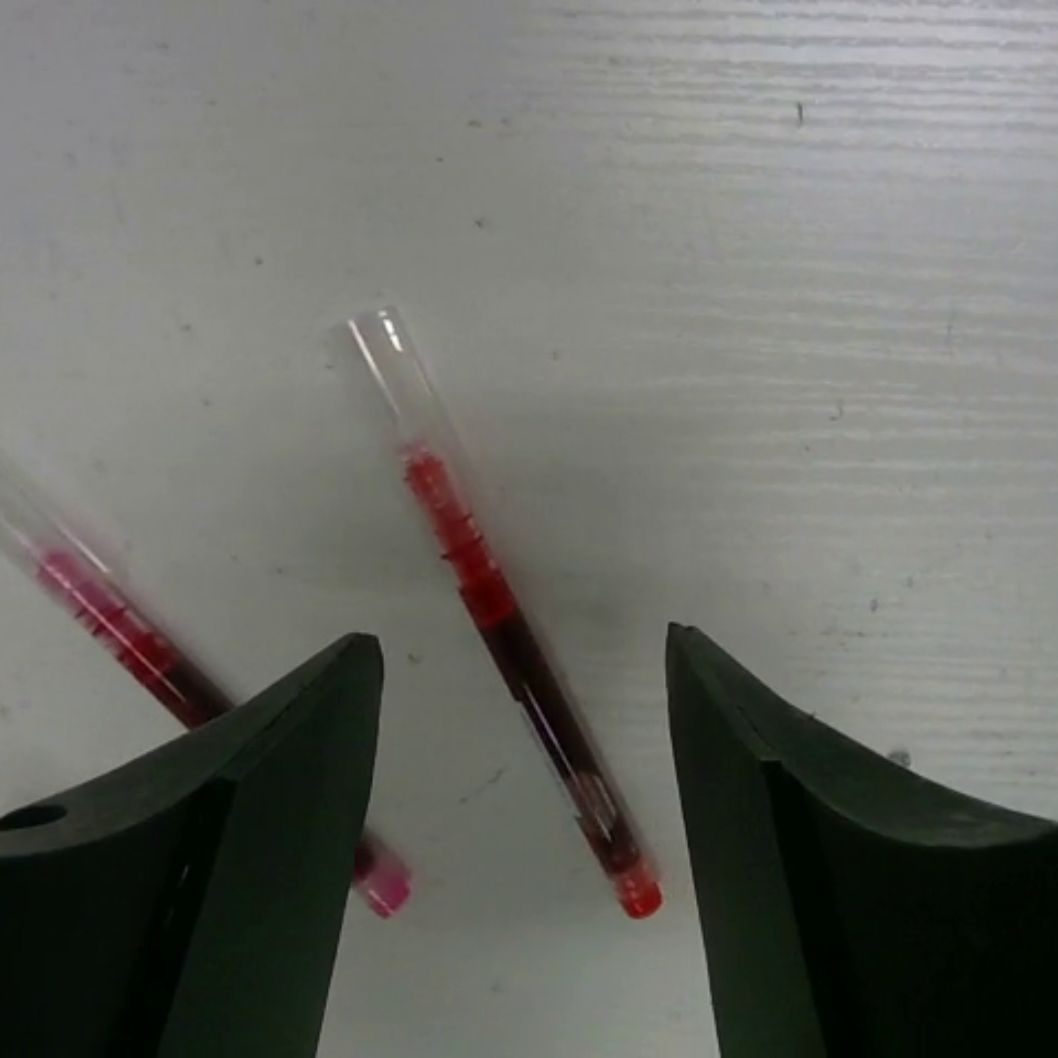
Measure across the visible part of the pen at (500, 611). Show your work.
Real size ≈ 14.3 cm
Endpoints: (364, 313), (640, 918)
Apparent size = √((640 − 364)² + (918 − 313)²) = 665 px
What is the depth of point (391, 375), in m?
0.172
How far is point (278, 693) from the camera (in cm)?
11.3
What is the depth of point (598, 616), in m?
0.180
